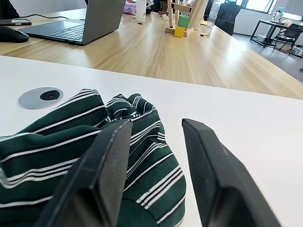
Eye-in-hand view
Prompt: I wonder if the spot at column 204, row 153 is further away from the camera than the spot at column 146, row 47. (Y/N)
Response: N

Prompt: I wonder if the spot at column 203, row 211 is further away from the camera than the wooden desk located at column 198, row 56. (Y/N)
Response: N

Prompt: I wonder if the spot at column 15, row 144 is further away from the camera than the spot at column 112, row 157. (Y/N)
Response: Y

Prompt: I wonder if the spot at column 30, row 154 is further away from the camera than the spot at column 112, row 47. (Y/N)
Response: N

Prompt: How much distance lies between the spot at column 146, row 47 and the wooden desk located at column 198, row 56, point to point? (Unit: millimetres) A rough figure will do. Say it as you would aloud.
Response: Two hundred millimetres

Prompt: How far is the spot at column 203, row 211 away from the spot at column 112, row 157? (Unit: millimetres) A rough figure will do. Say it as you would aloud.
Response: Forty-eight millimetres

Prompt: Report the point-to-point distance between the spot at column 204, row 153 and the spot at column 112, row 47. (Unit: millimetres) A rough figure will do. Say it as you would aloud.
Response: Five hundred twenty-three millimetres

